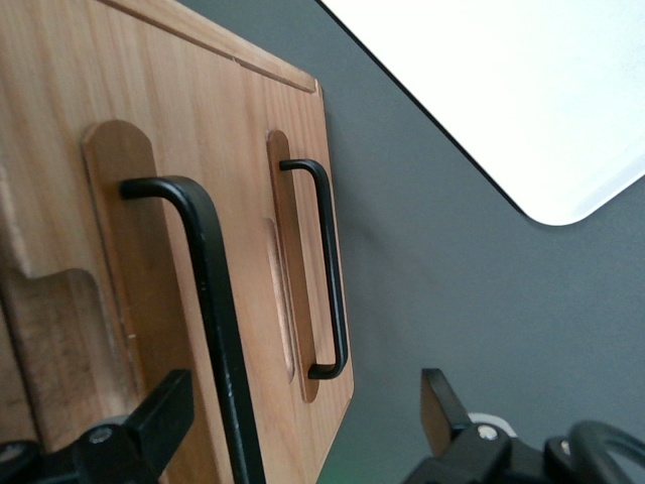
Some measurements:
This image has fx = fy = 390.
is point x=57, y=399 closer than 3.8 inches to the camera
Nope
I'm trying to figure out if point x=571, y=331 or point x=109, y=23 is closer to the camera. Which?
Point x=109, y=23
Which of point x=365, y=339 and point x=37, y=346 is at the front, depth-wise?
Point x=37, y=346
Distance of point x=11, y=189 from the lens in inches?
About 4.3 inches
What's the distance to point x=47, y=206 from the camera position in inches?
About 4.7 inches
